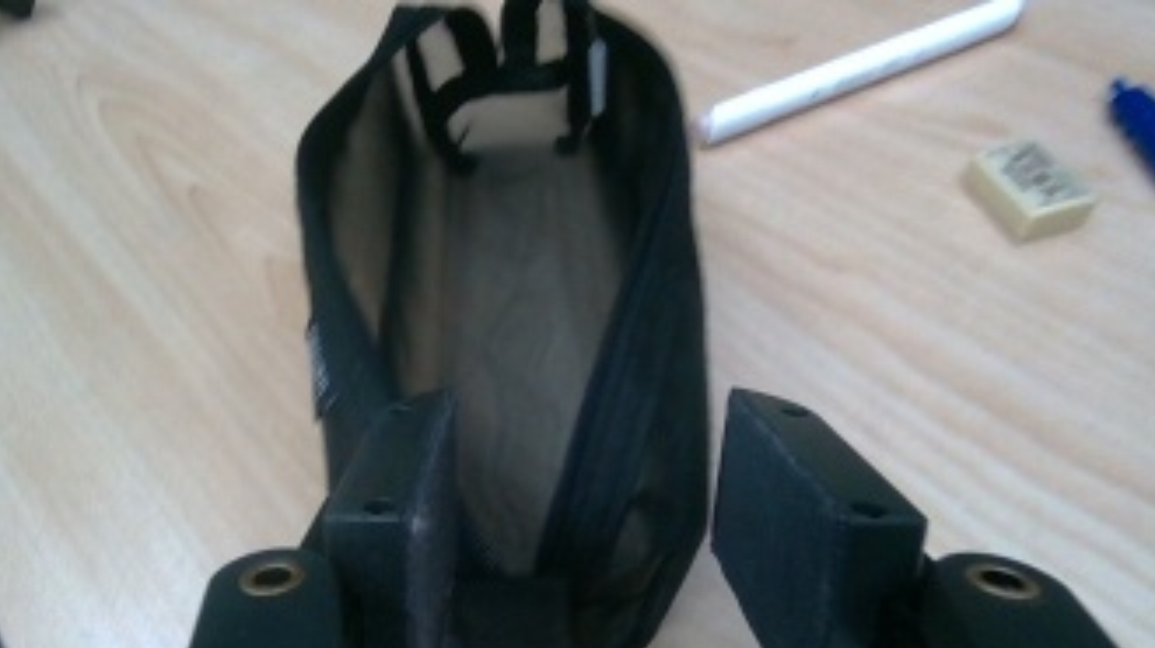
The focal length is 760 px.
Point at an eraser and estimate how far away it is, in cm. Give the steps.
Pixel: (1023, 183)
Endpoints: (988, 150), (1067, 229)
Size in pixels = sqrt((1067 - 988)^2 + (229 - 150)^2) = 112 px
True size: about 3.5 cm
Depth = focal length * true size / size in pixels = 760 * 3.5 / 112 = 23.8 cm
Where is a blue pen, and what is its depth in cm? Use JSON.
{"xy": [1146, 120], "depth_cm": 25.4}
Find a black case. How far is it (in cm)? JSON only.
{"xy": [502, 260], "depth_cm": 25.9}
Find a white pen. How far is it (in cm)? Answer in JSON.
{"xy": [852, 64], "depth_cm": 28.5}
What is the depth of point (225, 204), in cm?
29.1
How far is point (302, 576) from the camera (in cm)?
7.0
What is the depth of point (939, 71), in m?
0.293
